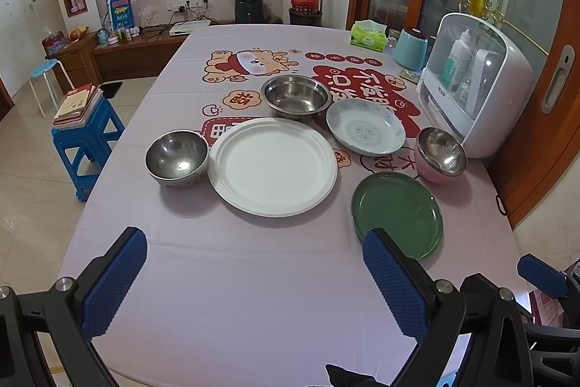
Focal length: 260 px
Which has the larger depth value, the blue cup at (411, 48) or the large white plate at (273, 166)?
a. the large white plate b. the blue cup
b. the blue cup
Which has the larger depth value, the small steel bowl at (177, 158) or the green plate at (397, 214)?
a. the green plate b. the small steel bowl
b. the small steel bowl
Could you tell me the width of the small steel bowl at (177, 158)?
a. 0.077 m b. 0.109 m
b. 0.109 m
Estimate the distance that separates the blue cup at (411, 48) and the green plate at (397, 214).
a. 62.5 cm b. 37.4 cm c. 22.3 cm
a. 62.5 cm
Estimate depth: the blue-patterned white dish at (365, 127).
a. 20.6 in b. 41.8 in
a. 20.6 in
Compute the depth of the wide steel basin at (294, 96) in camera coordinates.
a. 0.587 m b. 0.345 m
a. 0.587 m
